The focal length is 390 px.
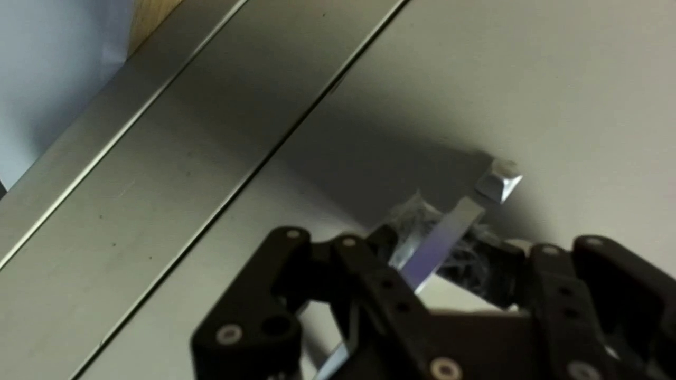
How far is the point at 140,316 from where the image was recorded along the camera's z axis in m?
0.20

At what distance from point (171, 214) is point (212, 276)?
4.3 cm

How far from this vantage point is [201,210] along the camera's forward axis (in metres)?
0.21

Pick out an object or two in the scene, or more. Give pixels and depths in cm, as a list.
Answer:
- small silver knob (499, 181): 16.4 cm

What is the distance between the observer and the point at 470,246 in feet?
0.42

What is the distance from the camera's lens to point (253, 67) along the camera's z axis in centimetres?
22.2

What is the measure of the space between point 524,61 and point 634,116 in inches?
2.05

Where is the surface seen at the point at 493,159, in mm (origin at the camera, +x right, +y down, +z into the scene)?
(68, -14, 175)

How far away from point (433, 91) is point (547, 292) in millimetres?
121

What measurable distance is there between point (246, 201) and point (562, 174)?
5.85 inches

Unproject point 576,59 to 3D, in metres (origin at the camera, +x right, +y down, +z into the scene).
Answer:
(0.109, -0.060, 0.180)

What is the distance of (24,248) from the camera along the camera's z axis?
0.23 meters

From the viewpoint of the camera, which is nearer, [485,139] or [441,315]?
[441,315]

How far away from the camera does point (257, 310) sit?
0.09m

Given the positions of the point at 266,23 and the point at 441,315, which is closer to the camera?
the point at 441,315

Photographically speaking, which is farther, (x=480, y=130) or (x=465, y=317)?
(x=480, y=130)

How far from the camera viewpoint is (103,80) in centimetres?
25.7

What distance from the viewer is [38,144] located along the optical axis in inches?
9.94
